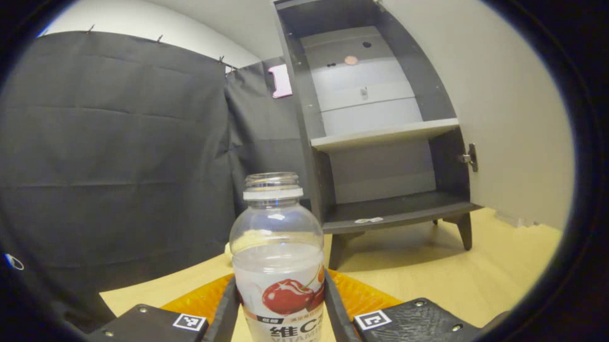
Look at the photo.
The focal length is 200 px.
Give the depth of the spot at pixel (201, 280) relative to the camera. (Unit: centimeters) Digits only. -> 37.6
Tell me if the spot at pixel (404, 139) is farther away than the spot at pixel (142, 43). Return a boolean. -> false
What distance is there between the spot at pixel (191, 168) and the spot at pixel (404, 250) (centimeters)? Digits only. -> 102.3
